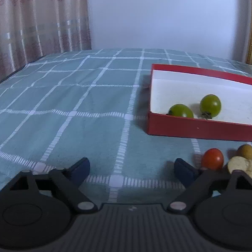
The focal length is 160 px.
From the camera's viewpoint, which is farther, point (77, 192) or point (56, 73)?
point (56, 73)

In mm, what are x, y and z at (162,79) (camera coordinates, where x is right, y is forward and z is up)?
(78, 326, 101)

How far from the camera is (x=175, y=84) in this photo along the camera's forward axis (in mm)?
309

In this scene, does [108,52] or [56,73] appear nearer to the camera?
[56,73]

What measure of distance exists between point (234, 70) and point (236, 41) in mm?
620

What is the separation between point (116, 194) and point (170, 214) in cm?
8.9

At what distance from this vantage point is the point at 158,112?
23.4cm

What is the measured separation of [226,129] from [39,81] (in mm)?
424

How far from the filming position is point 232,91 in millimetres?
288

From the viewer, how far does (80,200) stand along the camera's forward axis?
0.065 metres

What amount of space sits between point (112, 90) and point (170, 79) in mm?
130

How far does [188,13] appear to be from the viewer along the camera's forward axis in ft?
2.585

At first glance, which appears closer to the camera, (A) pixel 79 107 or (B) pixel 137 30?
(A) pixel 79 107

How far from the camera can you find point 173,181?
0.472 feet

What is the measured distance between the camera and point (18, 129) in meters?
0.214

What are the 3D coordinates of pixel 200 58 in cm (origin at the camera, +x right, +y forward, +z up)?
(28.0, 51.1, 25.6)

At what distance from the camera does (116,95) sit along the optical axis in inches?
10.99
